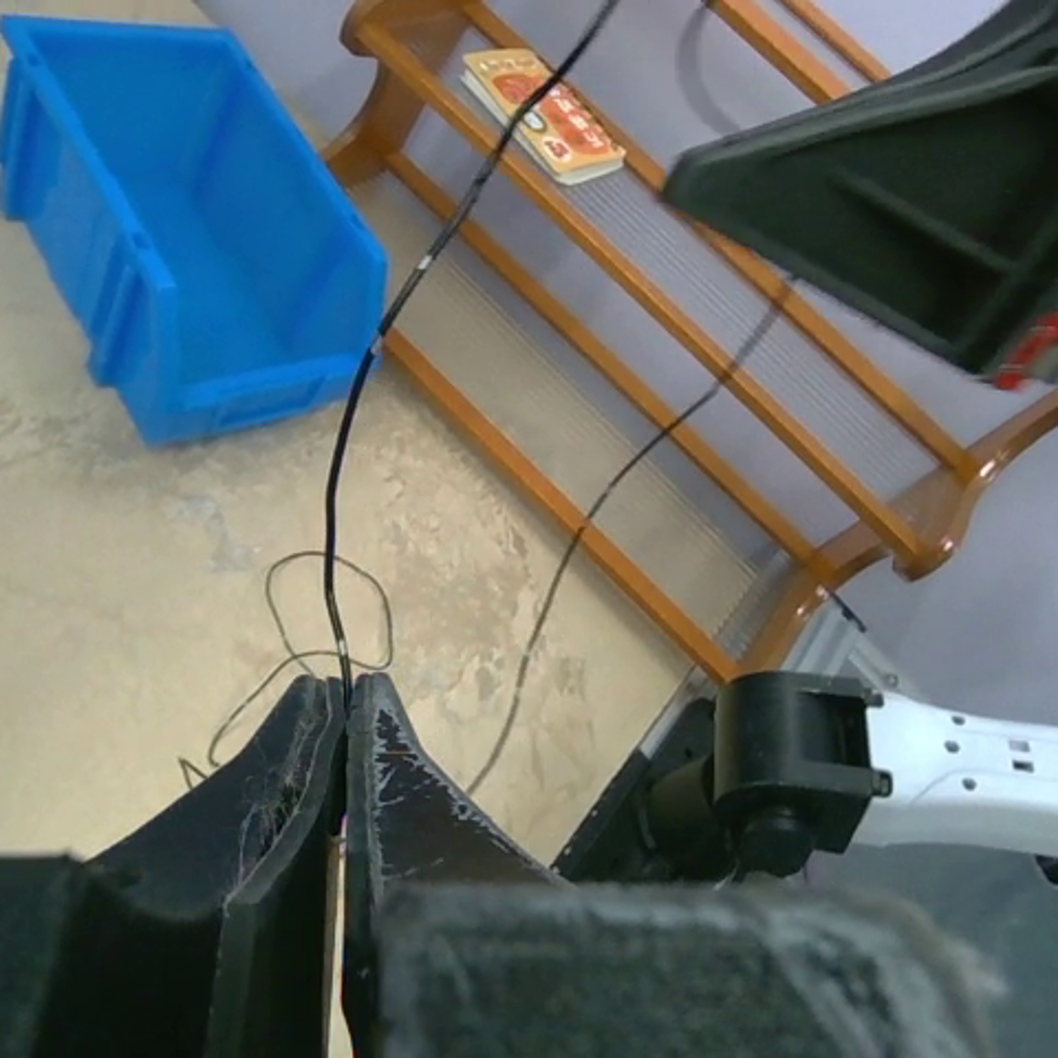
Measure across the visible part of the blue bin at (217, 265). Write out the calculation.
True size ≈ 17.3 cm
Edges: (50, 272), (301, 137)
Size in the image = √((301 − 50)² + (272 − 137)²) = 285 px
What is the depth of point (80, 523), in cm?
50.6
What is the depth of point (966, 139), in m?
0.213
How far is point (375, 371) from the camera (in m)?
0.667
